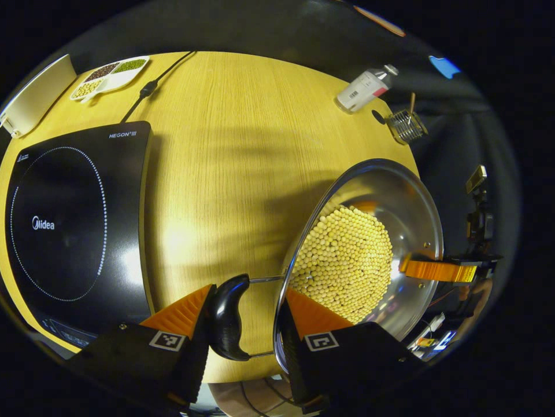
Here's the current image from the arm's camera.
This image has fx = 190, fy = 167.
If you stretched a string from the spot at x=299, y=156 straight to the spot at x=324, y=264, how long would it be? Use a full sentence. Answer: The distance of the spot at x=299, y=156 from the spot at x=324, y=264 is about 0.160m.
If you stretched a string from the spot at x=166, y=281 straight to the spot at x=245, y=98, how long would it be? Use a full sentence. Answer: The distance of the spot at x=166, y=281 from the spot at x=245, y=98 is about 0.299m.
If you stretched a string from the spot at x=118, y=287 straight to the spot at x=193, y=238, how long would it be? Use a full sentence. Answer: The distance of the spot at x=118, y=287 from the spot at x=193, y=238 is about 0.100m.
